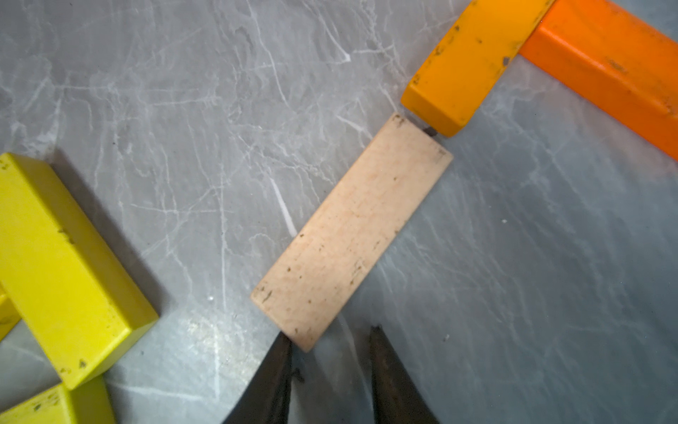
* **in-plane offset from the gripper axis to the amber plank at 473,62:** Right by 60 mm; up by 94 mm
* **the orange plank at 605,69 sideways distance from gripper:** Right by 114 mm
* **fingertip-to-tan plank at 352,234 lateral offset:** Right by 7 mm
* **EE-frame vertical error the tan plank at 352,234:** Up by 37 mm
